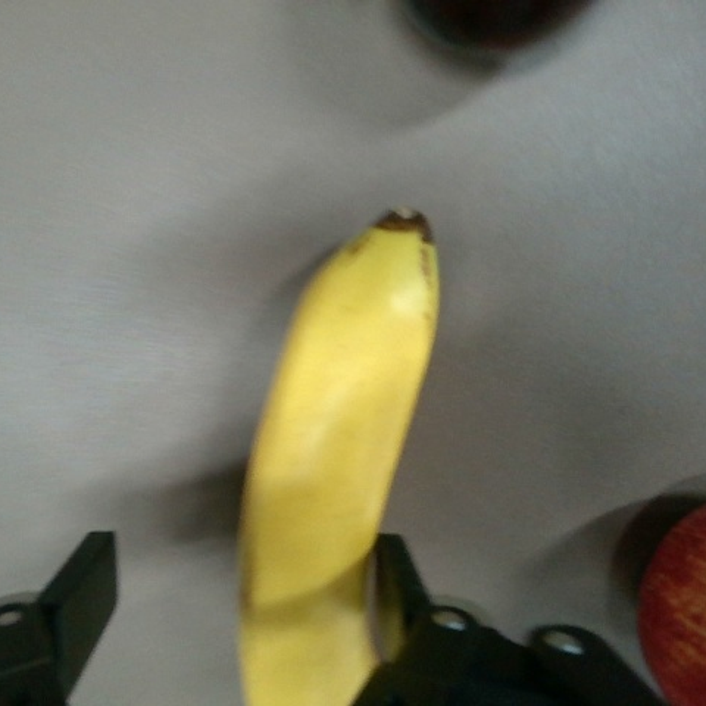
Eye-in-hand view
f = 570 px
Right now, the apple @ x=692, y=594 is twelve centimetres from the gripper tips.
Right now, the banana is six centimetres from the gripper tips.
